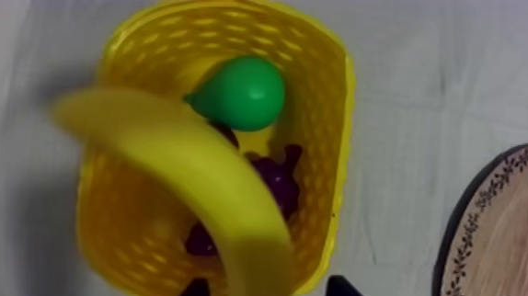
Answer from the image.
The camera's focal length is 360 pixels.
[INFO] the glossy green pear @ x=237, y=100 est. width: 2.7in
